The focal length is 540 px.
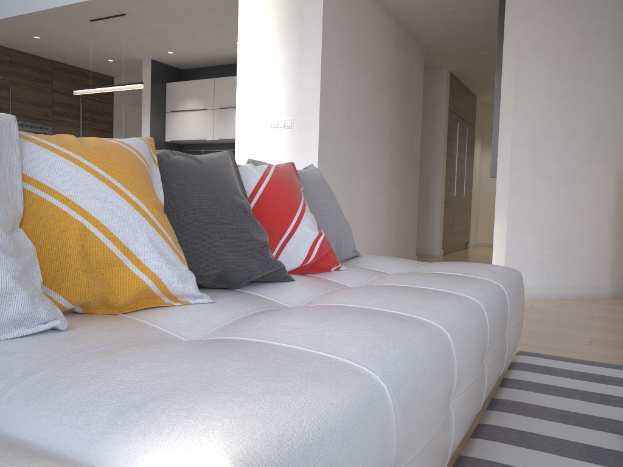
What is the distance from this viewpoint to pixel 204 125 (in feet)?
23.2

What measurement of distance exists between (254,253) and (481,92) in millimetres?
7884

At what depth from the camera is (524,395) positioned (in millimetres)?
1921

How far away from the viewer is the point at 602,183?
4177mm

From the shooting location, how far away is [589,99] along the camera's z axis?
4.09m

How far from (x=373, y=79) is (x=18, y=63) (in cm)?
483

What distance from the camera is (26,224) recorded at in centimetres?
102

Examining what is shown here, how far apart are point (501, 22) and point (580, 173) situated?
1292 mm

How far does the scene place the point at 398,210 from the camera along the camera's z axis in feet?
18.5

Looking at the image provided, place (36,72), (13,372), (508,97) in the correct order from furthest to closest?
(36,72)
(508,97)
(13,372)

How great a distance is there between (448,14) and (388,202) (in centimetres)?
186

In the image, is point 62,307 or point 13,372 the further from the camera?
point 62,307

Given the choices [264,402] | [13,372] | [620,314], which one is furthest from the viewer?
[620,314]

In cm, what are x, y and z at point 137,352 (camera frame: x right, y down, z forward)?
(-26, 18, 82)

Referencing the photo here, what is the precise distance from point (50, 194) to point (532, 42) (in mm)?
3774

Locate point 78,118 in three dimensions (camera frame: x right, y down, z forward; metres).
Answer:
(-3.33, -1.64, 7.73)

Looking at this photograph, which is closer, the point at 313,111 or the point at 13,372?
the point at 13,372

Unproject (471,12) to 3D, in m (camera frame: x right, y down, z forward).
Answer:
(1.49, -2.06, 5.04)

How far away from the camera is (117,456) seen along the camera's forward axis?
1.89 ft

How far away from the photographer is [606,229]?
4217 mm

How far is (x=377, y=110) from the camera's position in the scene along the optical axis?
4.97 metres

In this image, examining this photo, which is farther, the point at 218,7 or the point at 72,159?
the point at 218,7

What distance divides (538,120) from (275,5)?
2150 mm
